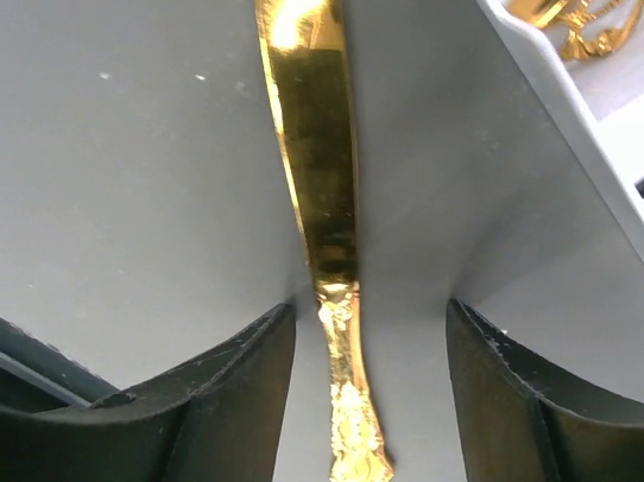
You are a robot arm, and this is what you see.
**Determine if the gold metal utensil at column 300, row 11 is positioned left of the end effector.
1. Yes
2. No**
1.

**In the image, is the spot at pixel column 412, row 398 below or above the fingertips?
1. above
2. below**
2.

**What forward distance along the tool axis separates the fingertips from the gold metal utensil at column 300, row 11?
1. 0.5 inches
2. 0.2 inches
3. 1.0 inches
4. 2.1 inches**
3.

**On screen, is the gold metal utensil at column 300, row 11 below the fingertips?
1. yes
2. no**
2.

